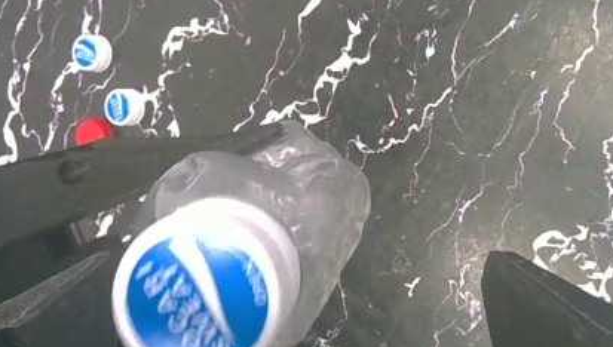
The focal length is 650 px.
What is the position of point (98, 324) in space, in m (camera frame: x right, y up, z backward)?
(-0.042, -0.031, -0.130)

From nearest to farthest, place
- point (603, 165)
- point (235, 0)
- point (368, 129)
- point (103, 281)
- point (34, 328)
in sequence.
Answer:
point (34, 328)
point (103, 281)
point (603, 165)
point (368, 129)
point (235, 0)

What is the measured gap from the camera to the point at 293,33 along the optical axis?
0.475 metres

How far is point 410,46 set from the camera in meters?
0.441

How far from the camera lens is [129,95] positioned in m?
0.527

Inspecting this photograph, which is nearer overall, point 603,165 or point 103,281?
point 103,281

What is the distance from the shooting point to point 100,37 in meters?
0.545

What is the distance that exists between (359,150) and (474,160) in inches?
3.18

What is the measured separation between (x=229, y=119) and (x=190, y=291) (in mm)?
403

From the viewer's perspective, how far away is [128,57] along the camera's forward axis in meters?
0.538

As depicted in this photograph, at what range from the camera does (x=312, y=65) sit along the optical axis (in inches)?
18.56

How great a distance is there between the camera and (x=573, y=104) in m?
0.402

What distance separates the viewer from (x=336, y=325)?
1.587 feet

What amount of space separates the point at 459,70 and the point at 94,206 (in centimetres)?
29.5

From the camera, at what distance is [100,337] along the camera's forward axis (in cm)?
13.2

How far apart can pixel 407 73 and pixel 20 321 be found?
374mm

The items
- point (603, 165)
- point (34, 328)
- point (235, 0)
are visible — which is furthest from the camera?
point (235, 0)

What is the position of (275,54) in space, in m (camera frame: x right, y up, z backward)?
(-0.023, 0.089, -0.482)

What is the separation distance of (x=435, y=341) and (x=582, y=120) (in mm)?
180

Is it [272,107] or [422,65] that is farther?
[272,107]

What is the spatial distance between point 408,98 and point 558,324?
0.351 metres

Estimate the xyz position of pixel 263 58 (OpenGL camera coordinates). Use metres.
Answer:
(-0.032, 0.087, -0.487)

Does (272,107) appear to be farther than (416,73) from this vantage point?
Yes
